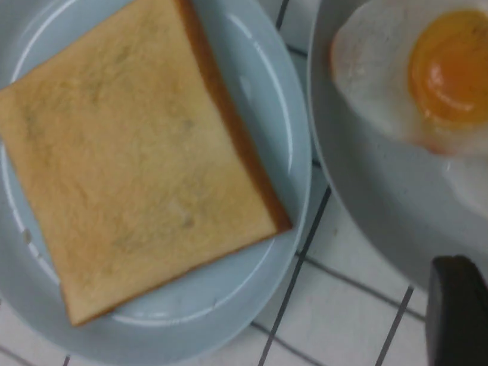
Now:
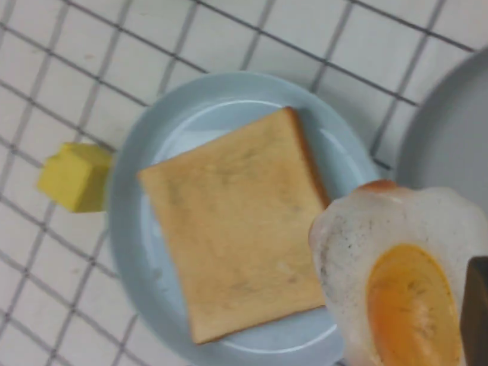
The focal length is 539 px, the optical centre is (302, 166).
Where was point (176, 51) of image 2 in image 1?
out of view
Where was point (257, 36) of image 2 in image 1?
out of view
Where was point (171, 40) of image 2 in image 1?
out of view
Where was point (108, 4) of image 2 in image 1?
out of view
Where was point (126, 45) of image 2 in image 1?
out of view
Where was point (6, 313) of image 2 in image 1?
out of view
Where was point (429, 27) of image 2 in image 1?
out of view
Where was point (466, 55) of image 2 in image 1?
out of view
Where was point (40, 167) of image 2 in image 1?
out of view
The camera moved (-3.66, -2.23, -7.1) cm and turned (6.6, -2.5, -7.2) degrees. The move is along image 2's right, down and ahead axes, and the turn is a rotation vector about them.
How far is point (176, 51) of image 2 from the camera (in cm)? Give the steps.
Same point in image 1: out of view, so can't triangulate
Depth ~ 36.1 cm
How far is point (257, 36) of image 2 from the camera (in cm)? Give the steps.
Same point in image 1: out of view, so can't triangulate
Depth ~ 34.1 cm
